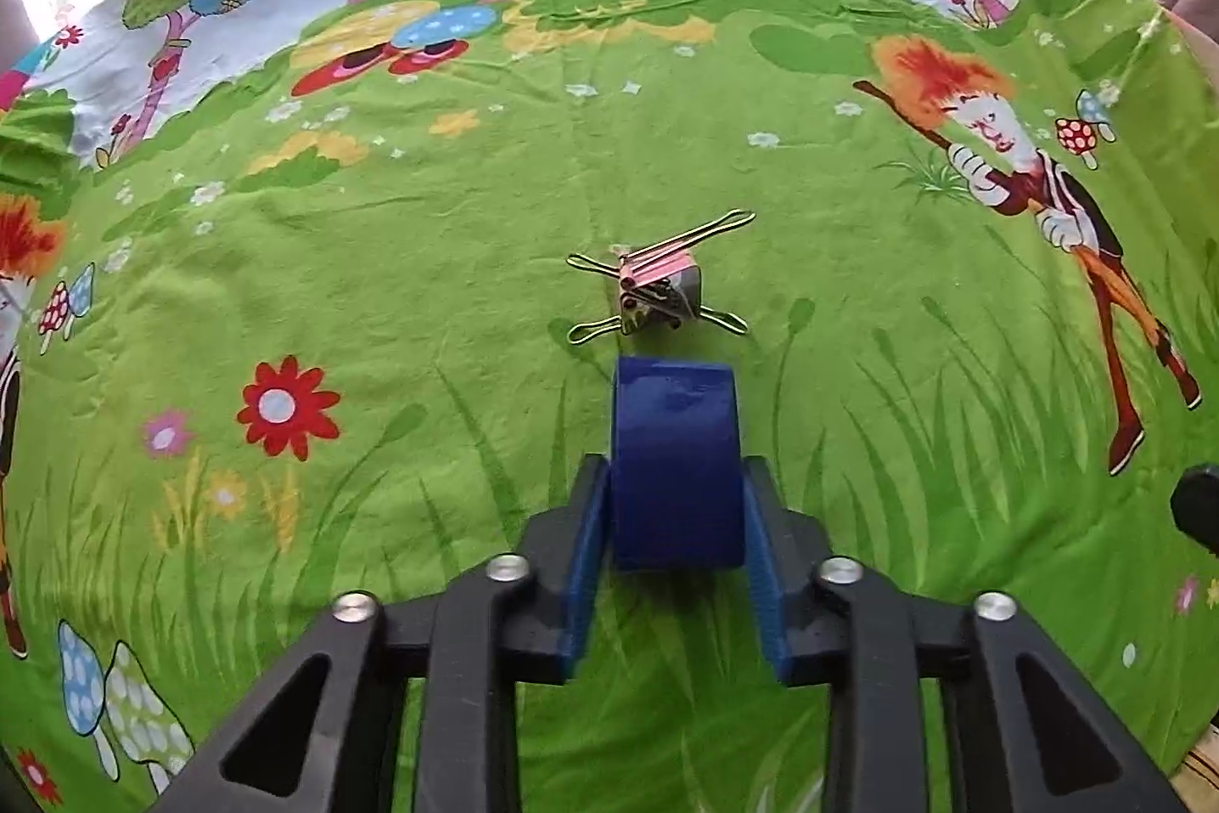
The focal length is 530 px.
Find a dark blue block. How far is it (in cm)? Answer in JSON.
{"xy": [676, 482], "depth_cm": 10.8}
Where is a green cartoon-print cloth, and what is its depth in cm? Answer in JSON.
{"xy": [304, 183], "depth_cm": 16.4}
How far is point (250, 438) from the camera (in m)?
0.12
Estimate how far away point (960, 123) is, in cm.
22.5
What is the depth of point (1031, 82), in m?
0.26
